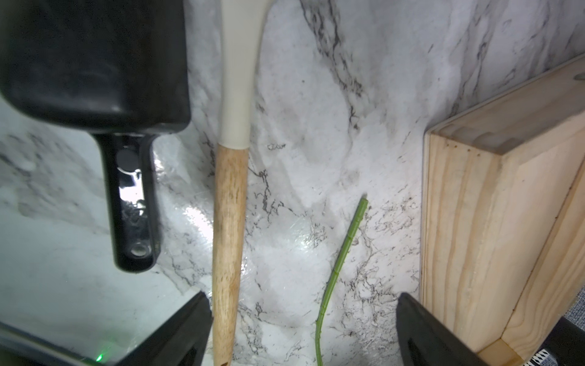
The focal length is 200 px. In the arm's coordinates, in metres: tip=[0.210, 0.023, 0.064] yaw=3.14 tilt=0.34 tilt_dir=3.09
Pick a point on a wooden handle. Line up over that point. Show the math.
Wooden handle: at (230, 166)
Spot straight below the gripper: (272, 228)
Error right in the image ≈ -0.020 m
Error up in the image ≈ 0.051 m
Image right, in the arm's axes = (cos(yaw), sin(yaw)) = (cos(3.14), sin(3.14)) = (-1.000, 0.002)
Image up, in the arm's axes = (-sin(yaw), cos(yaw)) = (-0.002, -1.000)
Move = error right × image right + error up × image up = -0.020 × (-1.000, 0.002) + 0.051 × (-0.002, -1.000) = (0.020, -0.051) m
Goal = tip + move = (0.210, 0.023) + (0.020, -0.051) = (0.230, -0.028) m
Distance to move = √(0.020² + (-0.051)²) = 0.055 m
Lined up to begin with (within 0.02 m)? 0.055 ≥ 0.02, so no
